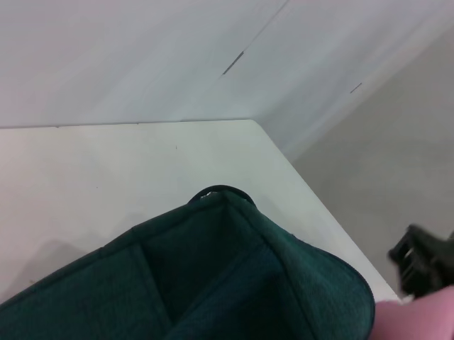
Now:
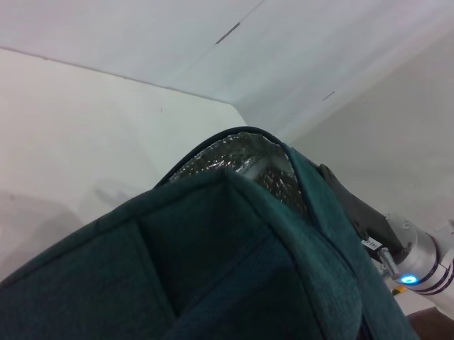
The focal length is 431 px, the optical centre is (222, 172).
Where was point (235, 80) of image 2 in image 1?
[250, 98]
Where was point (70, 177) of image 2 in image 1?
[85, 242]
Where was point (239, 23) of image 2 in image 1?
[243, 52]
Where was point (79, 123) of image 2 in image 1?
[92, 183]
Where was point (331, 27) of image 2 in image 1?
[343, 33]
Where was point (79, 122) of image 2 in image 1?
[92, 181]
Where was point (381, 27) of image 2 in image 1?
[399, 20]
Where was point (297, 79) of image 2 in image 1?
[316, 83]
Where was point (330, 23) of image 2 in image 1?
[340, 29]
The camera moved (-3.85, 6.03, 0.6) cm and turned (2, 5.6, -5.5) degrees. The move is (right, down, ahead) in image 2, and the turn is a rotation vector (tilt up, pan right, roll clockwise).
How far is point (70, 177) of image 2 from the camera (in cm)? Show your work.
Same point in image 1: (85, 242)
Lens distortion: small
Corrected for the turn = (85, 242) rotated by (-2, -5.6, 5.5) degrees = (29, 244)
Shift in y = 244 - 177 = 67 px
Pixels from centre = 244 - 172 = 72 px
Depth = (focal length * move down - pixels from centre * move ahead) / shift = (431 * 6.03 - 72 * 0.6) / 67 = (2598.93 - 43.2) / 67 = 2555.73 / 67 = 38.1 cm
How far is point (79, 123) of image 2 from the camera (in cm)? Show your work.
Same point in image 1: (92, 183)
Lens distortion: small
Corrected for the turn = (92, 183) rotated by (-2, -5.6, 5.5) degrees = (43, 184)
Shift in y = 184 - 123 = 61 px
Pixels from centre = 184 - 172 = 12 px
Depth = (focal length * move down - pixels from centre * move ahead) / shift = (431 * 6.03 - 12 * 0.6) / 61 = (2598.93 - 7.2) / 61 = 2591.73 / 61 = 42.5 cm
